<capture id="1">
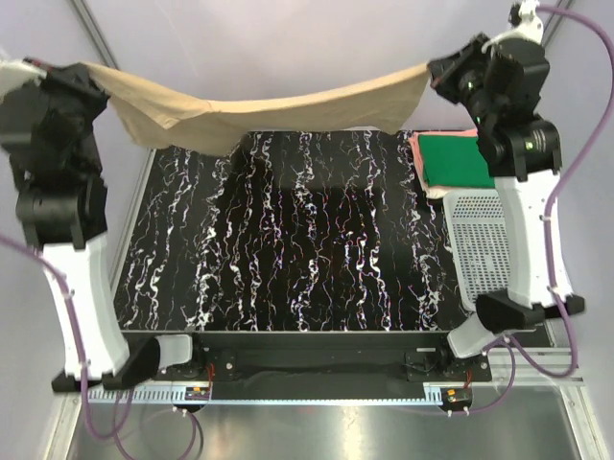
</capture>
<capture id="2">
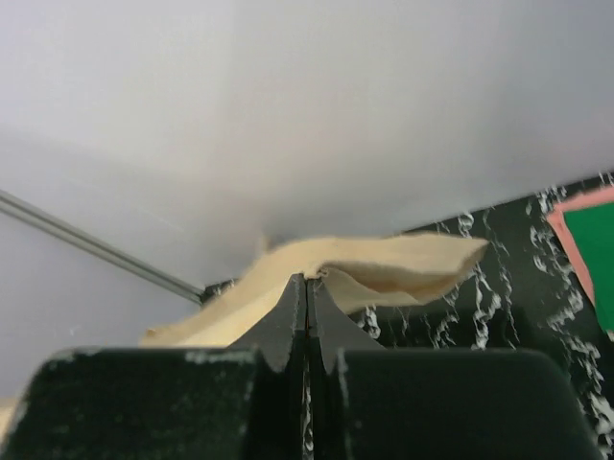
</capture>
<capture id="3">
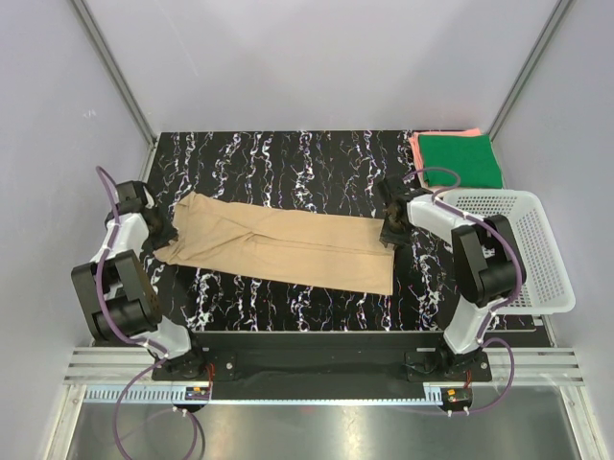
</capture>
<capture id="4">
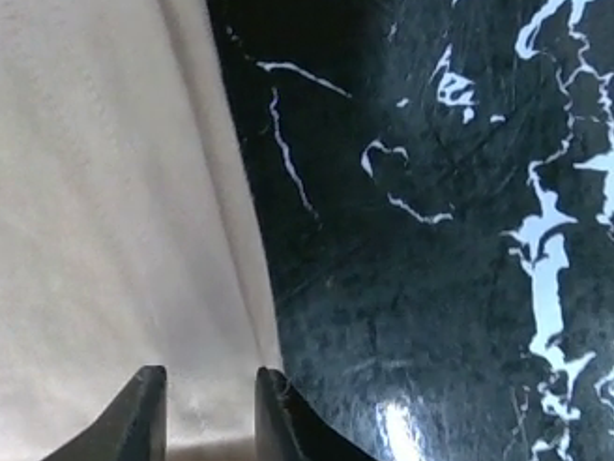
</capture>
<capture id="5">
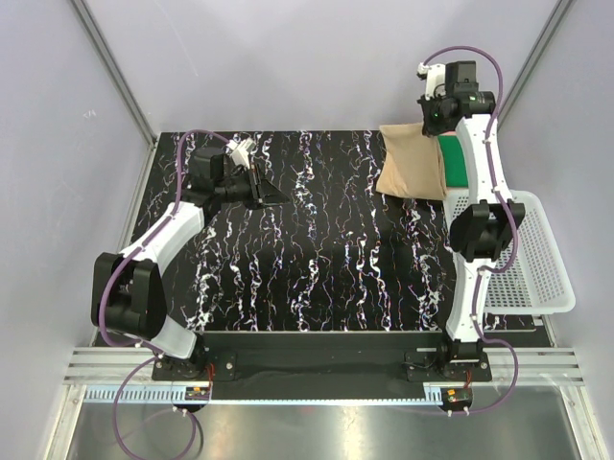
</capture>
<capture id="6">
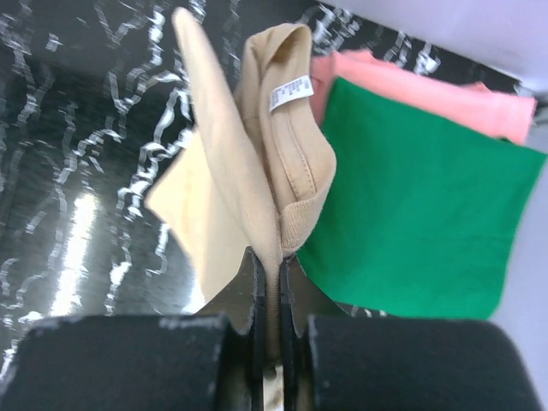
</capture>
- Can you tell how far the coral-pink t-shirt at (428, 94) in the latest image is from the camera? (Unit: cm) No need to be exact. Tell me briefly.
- Its depth is about 33 cm.
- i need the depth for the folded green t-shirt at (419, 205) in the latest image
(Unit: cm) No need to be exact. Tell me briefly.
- It's roughly 30 cm from the lens.
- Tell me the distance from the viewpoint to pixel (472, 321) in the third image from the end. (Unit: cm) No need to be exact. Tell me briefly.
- Somewhere near 16 cm.
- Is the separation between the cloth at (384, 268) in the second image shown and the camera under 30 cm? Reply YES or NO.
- YES.
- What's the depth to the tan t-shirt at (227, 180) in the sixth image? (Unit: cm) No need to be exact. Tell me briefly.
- Its depth is about 14 cm.
